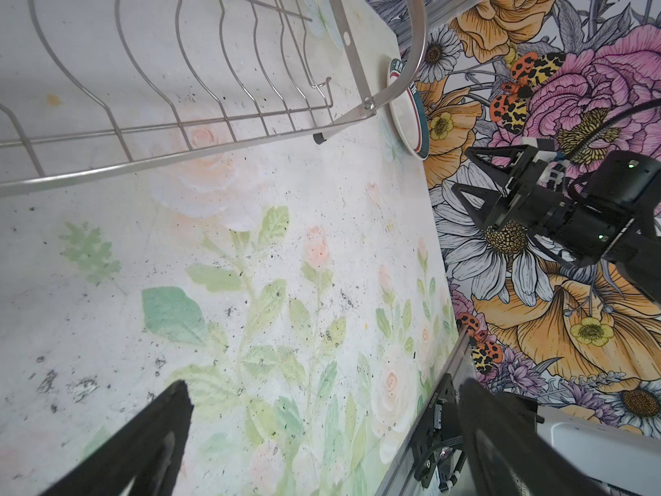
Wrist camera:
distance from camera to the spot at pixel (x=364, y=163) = 43.7cm
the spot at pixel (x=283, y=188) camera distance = 28.8cm
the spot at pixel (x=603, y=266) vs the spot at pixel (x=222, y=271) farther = the spot at pixel (x=603, y=266)
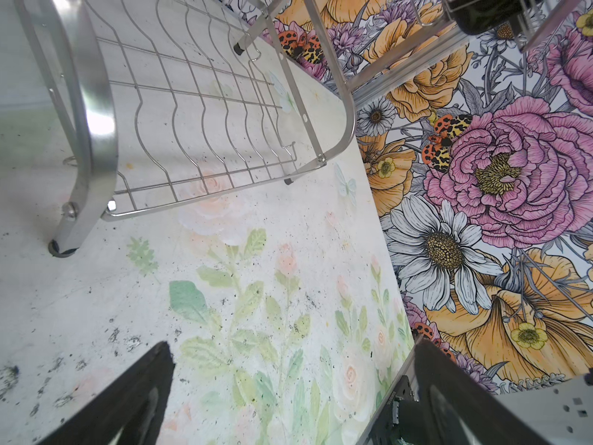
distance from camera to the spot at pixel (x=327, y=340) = 40.8cm
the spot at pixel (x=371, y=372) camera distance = 48.5cm
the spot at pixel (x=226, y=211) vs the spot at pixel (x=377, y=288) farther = the spot at pixel (x=377, y=288)
